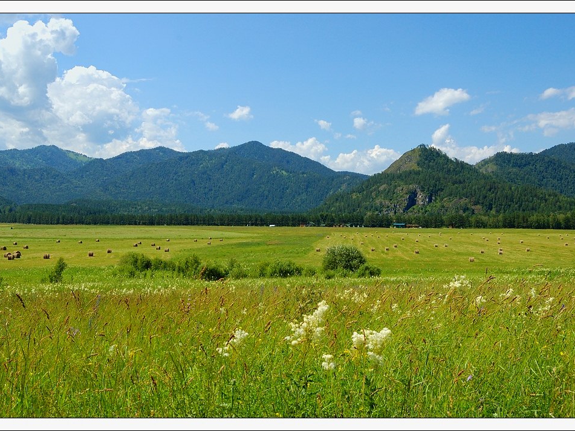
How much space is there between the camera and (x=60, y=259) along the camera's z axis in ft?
90.2

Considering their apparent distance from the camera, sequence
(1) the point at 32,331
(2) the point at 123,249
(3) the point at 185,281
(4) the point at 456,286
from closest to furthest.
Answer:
(1) the point at 32,331, (4) the point at 456,286, (3) the point at 185,281, (2) the point at 123,249

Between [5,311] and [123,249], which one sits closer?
[5,311]

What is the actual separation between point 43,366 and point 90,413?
0.85 m

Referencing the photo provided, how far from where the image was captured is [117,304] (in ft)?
17.5

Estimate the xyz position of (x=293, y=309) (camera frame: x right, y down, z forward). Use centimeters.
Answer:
(8, 129, 503)

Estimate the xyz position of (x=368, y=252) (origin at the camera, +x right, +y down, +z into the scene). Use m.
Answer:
(11.97, 5.58, 54.99)

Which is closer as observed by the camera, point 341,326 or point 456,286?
point 341,326

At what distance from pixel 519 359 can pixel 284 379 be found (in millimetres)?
2283

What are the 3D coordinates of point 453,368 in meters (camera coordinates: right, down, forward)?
(1.49, 1.38, 3.36)

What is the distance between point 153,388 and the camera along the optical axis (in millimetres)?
3053

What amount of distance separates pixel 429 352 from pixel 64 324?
3881mm

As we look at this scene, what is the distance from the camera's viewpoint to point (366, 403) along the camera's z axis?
2.85 m

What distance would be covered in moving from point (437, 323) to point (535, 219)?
6448 centimetres

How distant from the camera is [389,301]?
5175mm

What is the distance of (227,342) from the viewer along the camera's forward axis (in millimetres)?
3567

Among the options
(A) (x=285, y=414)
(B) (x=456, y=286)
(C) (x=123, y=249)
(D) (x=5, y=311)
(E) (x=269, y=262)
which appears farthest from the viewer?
(C) (x=123, y=249)

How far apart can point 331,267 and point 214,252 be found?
25130 millimetres

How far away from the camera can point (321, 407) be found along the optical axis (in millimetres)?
2929

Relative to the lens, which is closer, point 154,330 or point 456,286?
point 154,330

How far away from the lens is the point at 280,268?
33399 millimetres

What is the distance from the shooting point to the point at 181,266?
32.9m

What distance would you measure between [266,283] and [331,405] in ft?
51.6
